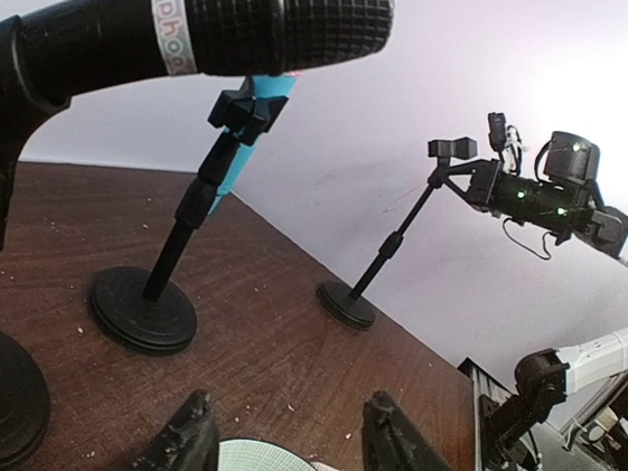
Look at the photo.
Right now, the black microphone is 11 cm from the gripper tips.
Compared with the fingertips, the white bowl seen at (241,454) sits off to the side by 3 cm left.
Aiming the end effector at the white bowl requires, in the camera image, a move down.
